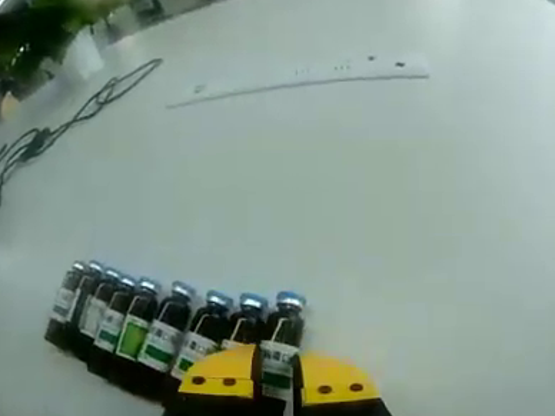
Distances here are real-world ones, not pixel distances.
Input: What distance separates the spot at pixel (228, 400) from the spot at pixel (449, 248)?
Output: Around 0.133 meters, point to point.
Input: What distance separates the spot at pixel (223, 270) from the spot at pixel (309, 256)?
Output: Around 0.052 meters, point to point.
Input: What distance separates the spot at pixel (398, 275) from the spot at pixel (251, 132)?
Output: Around 0.169 meters, point to point.
Input: How far away does the spot at pixel (449, 248) sit from the point where this was shot?
Output: Somewhere near 0.144 meters.
Input: What's the camera depth reading for the spot at pixel (251, 132)?
Output: Approximately 0.252 meters.
